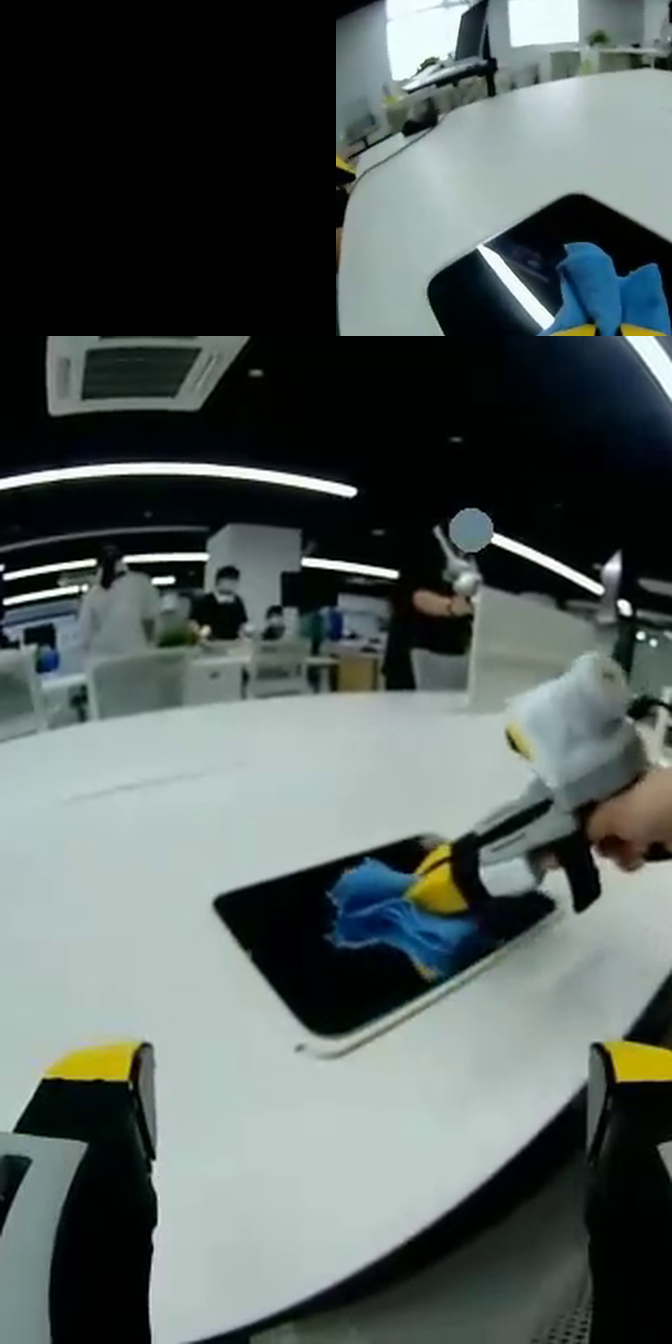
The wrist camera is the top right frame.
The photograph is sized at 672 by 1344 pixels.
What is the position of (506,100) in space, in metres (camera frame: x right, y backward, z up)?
(-0.002, -0.670, 0.179)

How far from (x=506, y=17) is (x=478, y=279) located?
17.057 feet

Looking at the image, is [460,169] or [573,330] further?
[460,169]

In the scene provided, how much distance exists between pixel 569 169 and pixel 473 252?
0.143 meters

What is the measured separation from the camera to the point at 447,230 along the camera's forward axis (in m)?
0.231

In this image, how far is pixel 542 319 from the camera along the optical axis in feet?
0.408

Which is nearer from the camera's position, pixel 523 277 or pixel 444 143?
pixel 523 277

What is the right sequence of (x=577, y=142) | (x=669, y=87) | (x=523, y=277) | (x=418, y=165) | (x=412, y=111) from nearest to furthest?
1. (x=523, y=277)
2. (x=577, y=142)
3. (x=418, y=165)
4. (x=669, y=87)
5. (x=412, y=111)

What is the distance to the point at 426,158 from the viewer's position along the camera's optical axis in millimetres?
418

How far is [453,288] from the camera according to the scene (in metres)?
0.162

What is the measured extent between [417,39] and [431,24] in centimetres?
34.1

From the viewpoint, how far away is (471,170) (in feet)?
1.078

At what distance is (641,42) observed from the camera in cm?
514.6

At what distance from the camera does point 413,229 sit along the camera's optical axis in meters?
0.248

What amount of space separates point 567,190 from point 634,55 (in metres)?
4.319

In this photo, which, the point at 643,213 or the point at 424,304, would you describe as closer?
the point at 424,304

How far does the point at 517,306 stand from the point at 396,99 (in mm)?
2207

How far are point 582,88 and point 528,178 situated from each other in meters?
0.489

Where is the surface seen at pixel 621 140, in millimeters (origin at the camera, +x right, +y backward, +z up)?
(155, -315, 41)

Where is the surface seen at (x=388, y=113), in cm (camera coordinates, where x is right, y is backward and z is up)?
(-125.9, -247.2, 59.5)

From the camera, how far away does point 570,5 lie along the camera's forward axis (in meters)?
4.580

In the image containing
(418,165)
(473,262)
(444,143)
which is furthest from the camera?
(444,143)

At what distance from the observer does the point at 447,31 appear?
4037mm
